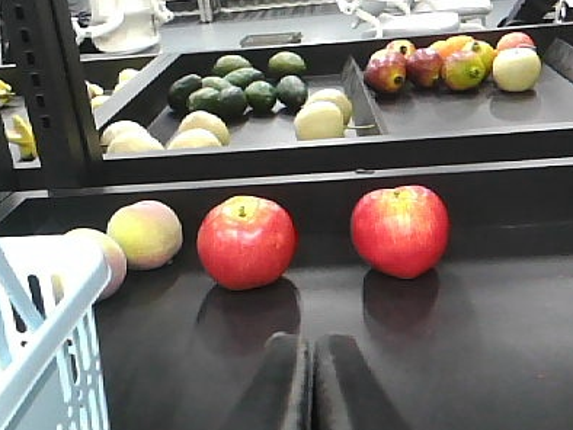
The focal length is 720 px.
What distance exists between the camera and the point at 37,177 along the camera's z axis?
959mm

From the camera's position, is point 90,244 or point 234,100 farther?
point 234,100

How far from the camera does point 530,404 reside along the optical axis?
529 mm

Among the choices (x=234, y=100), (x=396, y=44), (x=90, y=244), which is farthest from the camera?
(x=396, y=44)

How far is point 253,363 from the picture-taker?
61.7 cm

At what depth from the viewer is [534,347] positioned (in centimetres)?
59.4

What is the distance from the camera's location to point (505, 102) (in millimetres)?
1274

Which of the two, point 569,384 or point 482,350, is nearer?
point 569,384

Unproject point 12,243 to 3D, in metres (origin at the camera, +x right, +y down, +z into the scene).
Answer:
(-0.191, 0.020, 0.511)

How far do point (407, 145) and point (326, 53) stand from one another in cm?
74.3

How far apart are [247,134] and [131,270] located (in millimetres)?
482

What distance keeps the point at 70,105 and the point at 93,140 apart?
2.62 inches

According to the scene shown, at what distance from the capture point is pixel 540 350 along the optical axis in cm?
58.9

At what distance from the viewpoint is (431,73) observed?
1.380 meters

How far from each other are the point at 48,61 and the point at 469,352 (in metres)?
0.555

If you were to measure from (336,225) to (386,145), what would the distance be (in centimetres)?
14.2

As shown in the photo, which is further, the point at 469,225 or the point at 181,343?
the point at 469,225

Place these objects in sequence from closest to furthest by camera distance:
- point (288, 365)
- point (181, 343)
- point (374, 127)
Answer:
point (288, 365), point (181, 343), point (374, 127)

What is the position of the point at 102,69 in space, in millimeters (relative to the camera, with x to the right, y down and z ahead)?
(-412, -328, 1630)

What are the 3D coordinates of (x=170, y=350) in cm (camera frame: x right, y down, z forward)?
(-10.3, 12.2, 64.9)

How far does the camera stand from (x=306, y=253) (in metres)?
0.803

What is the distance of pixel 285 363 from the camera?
4.29 inches

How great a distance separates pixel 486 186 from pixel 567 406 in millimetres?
327
